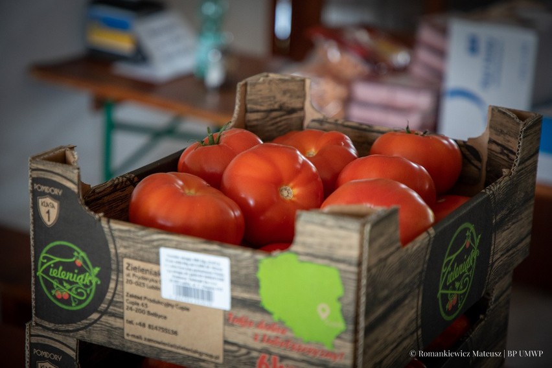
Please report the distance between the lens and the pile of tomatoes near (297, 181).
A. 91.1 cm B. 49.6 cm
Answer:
A
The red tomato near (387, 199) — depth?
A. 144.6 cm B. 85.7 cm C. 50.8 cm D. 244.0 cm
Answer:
B
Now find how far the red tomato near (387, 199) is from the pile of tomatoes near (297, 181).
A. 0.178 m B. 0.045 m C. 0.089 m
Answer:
C
